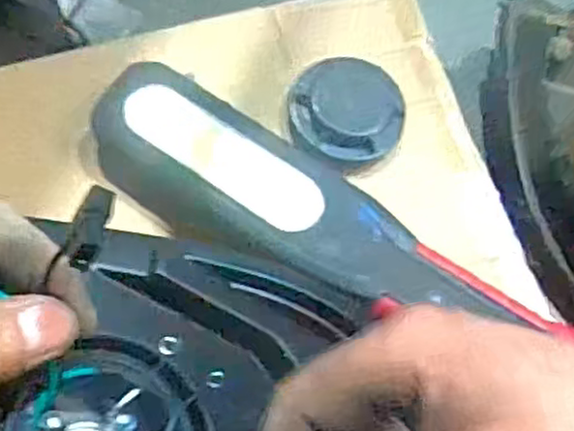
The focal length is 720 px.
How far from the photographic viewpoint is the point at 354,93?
432 mm

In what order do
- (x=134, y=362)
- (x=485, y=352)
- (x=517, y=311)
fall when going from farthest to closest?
(x=517, y=311) → (x=134, y=362) → (x=485, y=352)

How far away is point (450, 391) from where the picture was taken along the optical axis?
0.193 metres

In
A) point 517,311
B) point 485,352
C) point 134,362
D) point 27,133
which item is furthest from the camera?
point 27,133

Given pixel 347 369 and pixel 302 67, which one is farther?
pixel 302 67

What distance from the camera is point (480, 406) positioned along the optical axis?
0.189 metres

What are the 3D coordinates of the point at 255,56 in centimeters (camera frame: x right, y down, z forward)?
(-2.1, -9.9, 45.6)

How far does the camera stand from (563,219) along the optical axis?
57.4 cm

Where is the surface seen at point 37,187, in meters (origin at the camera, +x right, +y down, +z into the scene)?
(-0.151, -0.017, 0.424)

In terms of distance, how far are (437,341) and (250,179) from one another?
0.698 ft

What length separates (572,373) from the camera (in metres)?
0.192

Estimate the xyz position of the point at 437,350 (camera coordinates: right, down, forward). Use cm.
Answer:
(4.1, 3.7, 19.9)

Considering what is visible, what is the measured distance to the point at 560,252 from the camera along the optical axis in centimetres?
58.1

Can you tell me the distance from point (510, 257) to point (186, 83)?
0.216 metres

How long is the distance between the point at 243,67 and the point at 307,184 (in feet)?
0.336

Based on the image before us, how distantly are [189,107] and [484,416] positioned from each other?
270 millimetres

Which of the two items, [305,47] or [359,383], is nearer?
[359,383]

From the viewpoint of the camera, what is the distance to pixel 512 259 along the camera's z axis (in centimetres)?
43.7

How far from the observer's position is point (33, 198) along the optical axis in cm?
42.3

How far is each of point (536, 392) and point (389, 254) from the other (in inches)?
7.68

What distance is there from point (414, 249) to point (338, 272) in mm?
42

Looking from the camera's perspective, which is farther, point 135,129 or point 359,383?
point 135,129

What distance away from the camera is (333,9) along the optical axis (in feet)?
1.559
